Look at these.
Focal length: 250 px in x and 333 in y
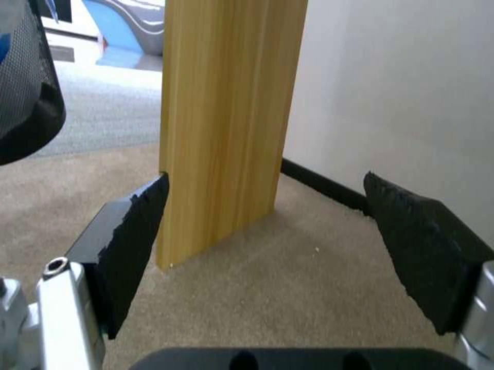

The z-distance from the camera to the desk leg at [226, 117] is 541 mm.
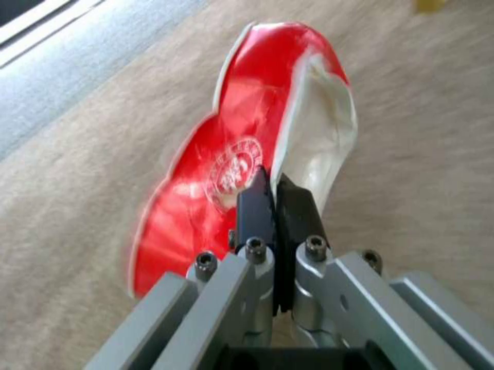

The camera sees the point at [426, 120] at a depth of 191 mm.
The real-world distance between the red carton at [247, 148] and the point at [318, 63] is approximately 55 mm.
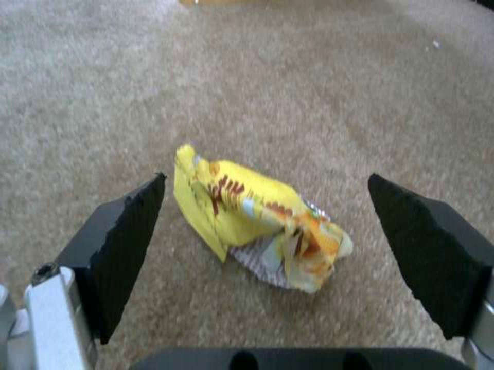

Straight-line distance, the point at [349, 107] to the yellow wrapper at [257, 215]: 186 mm.
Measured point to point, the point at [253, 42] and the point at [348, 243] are 221 mm apart.
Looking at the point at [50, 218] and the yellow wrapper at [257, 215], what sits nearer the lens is the yellow wrapper at [257, 215].
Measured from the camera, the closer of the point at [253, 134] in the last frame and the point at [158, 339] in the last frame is the point at [158, 339] in the last frame.
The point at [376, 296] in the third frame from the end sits 548 mm from the camera.
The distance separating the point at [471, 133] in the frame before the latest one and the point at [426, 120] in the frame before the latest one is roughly 28 mm.
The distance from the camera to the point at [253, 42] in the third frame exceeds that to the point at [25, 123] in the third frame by 119 mm.
